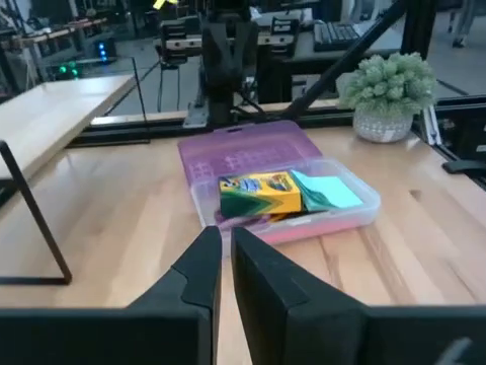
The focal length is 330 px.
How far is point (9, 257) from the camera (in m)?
0.423
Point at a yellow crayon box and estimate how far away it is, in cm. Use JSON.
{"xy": [257, 194], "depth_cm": 39.8}
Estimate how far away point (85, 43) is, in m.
3.945
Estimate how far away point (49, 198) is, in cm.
54.6
